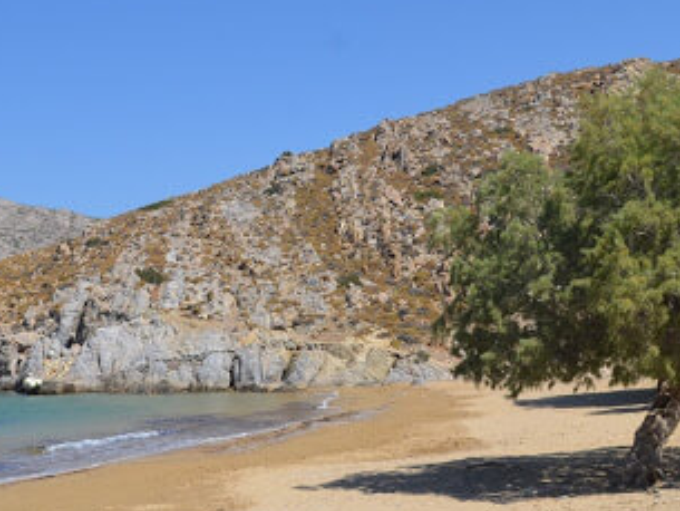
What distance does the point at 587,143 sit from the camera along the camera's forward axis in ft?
51.6

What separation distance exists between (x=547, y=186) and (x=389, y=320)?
55.1 meters

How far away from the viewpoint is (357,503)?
1629 centimetres

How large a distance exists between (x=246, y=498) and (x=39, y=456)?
14.3m

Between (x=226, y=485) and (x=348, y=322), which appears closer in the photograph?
(x=226, y=485)

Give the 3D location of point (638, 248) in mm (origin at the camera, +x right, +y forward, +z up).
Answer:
(4561, 14921, 75)

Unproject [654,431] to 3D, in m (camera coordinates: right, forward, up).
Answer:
(5.13, 15.75, -2.92)

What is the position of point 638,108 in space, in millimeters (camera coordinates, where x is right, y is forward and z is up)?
(4881, 16144, 2393)

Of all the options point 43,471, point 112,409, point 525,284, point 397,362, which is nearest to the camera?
point 525,284

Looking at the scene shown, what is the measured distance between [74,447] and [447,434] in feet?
43.6

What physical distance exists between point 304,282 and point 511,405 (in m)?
38.0

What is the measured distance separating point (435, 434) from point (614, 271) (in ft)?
56.3

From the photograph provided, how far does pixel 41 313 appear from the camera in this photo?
75.8 metres

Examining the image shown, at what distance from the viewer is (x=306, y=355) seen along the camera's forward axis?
6649cm

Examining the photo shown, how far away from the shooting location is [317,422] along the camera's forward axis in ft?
127

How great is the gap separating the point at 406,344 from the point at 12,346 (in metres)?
31.8

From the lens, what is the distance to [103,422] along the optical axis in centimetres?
4283

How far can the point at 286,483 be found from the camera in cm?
2055

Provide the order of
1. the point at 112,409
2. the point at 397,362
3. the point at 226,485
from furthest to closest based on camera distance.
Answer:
the point at 397,362, the point at 112,409, the point at 226,485

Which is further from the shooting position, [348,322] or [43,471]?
[348,322]

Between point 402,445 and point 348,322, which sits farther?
point 348,322

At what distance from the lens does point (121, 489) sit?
2155 cm

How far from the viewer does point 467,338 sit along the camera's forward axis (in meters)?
17.7
